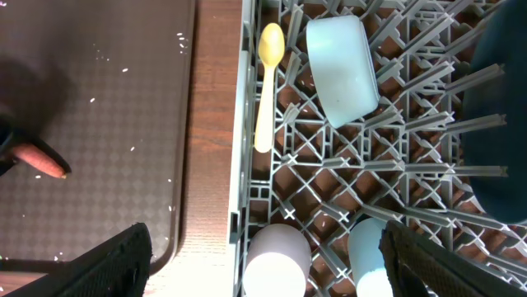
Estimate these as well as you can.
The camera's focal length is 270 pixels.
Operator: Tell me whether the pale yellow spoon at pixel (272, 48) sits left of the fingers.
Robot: No.
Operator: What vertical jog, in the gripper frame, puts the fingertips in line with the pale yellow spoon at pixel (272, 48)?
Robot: Up: 4.5 centimetres.
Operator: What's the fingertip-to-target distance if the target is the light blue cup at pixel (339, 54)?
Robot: About 20.6 centimetres.
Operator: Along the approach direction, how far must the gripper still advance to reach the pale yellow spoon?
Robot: About 28.0 centimetres.
